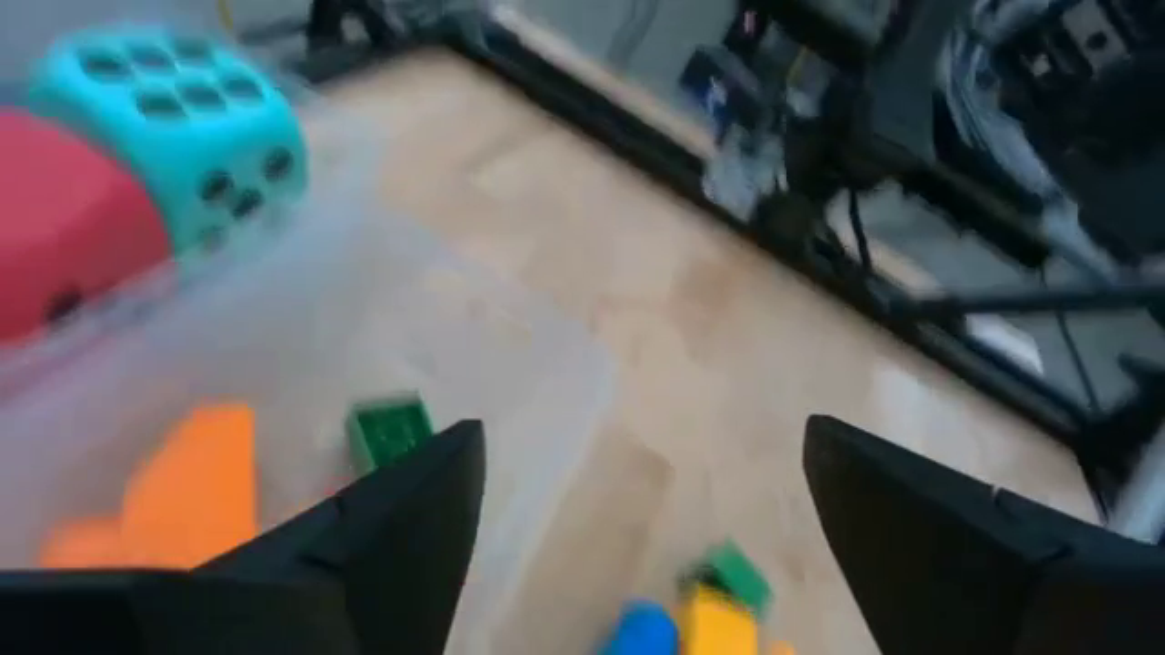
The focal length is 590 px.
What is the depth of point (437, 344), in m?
0.33
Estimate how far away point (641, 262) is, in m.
0.46
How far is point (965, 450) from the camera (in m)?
0.48
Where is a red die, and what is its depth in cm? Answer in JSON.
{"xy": [82, 233], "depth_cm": 19.4}
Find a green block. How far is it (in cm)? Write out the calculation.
Pixel: (386, 426)
Edge pixels: (351, 443), (426, 412)
Span in the image = √((426 - 351)² + (443 - 412)²) = 81 px
Real span ≈ 3.3 cm
Depth = focal length · real span / span in the image = 590 · 3.3 / 81 = 24.0 cm
